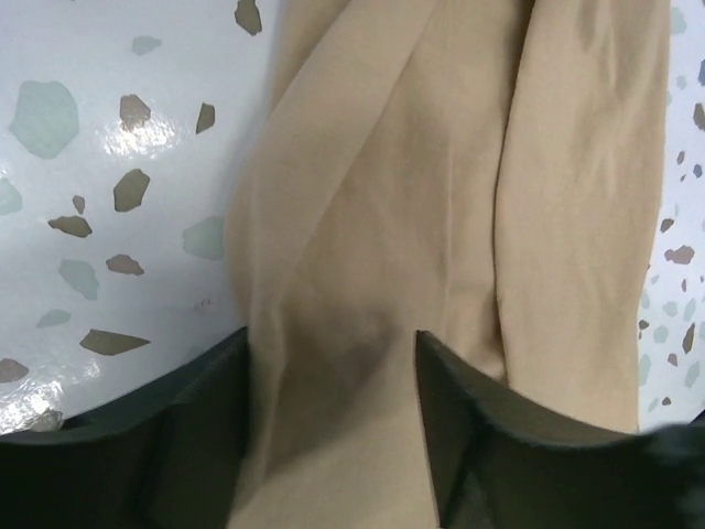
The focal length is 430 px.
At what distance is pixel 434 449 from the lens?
112 mm

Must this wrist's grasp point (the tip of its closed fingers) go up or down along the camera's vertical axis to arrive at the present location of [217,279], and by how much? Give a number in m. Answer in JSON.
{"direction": "up", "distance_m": 0.021}

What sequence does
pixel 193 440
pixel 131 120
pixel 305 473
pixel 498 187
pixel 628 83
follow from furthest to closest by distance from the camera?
1. pixel 628 83
2. pixel 498 187
3. pixel 305 473
4. pixel 131 120
5. pixel 193 440

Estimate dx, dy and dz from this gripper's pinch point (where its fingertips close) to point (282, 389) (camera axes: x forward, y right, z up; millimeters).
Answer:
(3, -19, -19)

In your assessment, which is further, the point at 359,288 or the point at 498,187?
the point at 498,187

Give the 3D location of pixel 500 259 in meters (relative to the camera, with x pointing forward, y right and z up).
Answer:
(0.193, 0.063, 0.004)

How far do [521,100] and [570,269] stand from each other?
0.285ft

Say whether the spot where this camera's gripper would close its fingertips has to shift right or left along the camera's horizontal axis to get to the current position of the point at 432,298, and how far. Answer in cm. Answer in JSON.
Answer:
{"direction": "right", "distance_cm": 3.8}

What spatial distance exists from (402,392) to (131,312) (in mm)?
103

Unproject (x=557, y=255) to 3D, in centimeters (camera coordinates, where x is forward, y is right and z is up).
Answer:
(20.9, 9.7, 0.6)

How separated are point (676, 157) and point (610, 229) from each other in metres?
0.074

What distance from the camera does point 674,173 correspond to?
0.249 metres

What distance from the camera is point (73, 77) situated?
11.9cm

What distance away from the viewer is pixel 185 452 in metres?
0.083

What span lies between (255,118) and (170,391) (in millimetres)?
93

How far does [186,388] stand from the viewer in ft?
0.297

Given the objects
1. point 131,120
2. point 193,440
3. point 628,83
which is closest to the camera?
point 193,440

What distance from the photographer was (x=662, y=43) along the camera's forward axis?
222 millimetres

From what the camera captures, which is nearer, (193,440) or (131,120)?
(193,440)

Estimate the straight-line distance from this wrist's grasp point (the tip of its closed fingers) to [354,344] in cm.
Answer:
1.6

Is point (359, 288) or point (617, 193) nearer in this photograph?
point (359, 288)

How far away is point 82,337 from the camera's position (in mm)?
128

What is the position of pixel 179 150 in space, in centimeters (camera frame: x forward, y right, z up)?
(13.4, -5.7, 3.7)

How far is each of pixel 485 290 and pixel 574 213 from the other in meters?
0.064

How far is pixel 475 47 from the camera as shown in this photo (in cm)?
17.2

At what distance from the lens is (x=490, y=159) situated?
0.608ft

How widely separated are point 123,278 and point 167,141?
4.4cm
